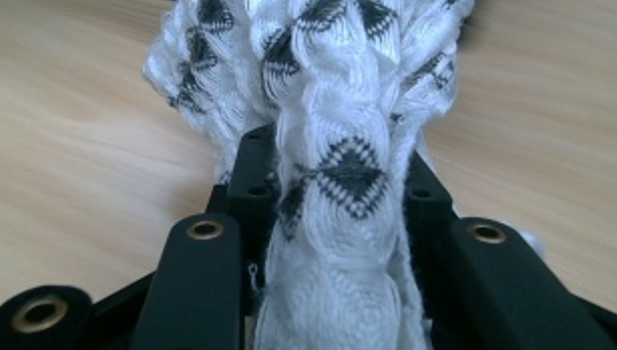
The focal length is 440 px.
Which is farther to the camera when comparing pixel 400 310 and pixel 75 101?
pixel 75 101

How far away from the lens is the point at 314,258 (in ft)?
0.231

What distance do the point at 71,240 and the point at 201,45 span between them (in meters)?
0.078

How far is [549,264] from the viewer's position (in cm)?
15.6

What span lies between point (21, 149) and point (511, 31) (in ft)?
0.781

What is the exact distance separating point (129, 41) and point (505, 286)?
18.2 cm

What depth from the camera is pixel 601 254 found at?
162 millimetres

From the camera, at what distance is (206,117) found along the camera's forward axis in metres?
0.113

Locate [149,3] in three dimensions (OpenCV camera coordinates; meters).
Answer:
(-0.078, -0.085, 0.206)

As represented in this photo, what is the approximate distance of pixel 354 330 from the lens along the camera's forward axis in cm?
6.6

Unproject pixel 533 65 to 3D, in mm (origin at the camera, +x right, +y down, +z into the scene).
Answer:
(112, -55, 220)

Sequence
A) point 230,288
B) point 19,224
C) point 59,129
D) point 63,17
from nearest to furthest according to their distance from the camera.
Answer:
point 230,288 < point 19,224 < point 59,129 < point 63,17

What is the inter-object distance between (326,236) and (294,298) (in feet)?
0.036

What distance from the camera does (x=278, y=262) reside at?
0.246 feet

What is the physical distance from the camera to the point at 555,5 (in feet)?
0.842

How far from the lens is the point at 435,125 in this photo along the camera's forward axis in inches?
7.32

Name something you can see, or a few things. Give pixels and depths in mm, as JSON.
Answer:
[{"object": "cloth", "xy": [332, 59], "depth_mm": 80}]

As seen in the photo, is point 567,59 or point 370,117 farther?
point 567,59
